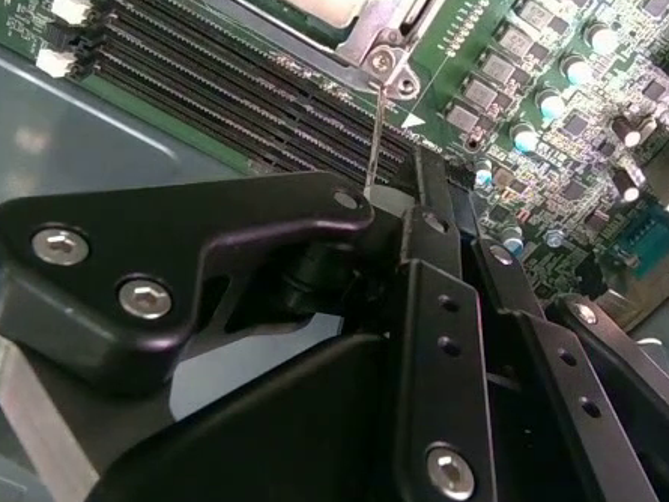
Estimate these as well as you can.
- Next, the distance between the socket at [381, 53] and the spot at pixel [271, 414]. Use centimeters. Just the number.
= 14.9
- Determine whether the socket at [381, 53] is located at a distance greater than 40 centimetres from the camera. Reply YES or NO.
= NO.
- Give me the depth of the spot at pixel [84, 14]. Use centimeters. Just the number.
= 19.2
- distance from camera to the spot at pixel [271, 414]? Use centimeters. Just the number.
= 7.2
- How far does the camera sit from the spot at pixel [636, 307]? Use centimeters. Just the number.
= 21.2
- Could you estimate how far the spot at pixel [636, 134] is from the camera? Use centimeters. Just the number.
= 19.0
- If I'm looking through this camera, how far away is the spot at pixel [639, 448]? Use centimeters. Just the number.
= 9.5
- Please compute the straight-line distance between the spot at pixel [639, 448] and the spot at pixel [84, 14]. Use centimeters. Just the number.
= 19.4
